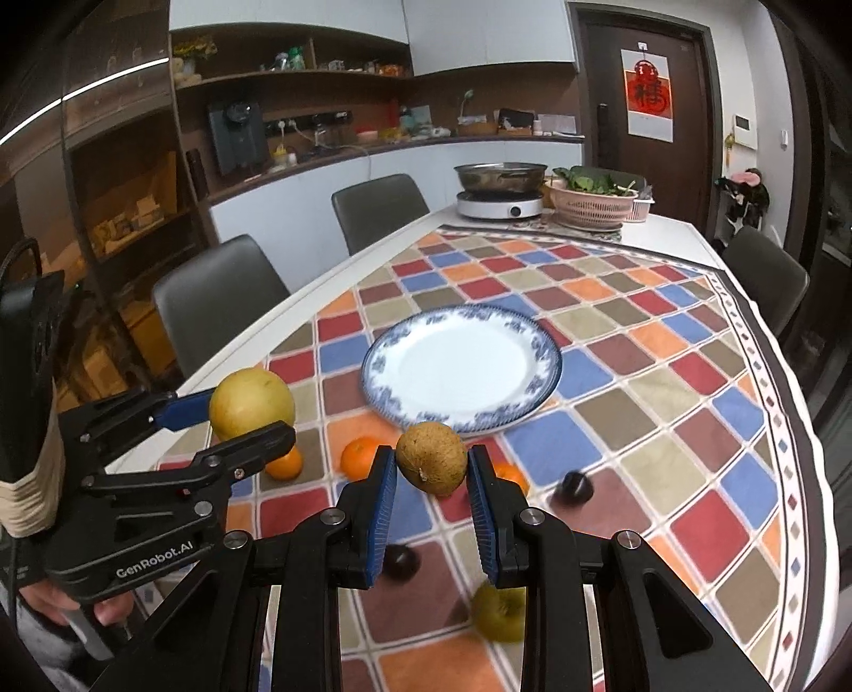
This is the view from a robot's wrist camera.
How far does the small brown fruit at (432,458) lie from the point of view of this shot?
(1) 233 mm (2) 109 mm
(2)
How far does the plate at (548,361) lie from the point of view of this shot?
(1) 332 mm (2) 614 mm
(1)
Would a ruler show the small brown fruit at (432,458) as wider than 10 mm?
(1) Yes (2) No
(1)
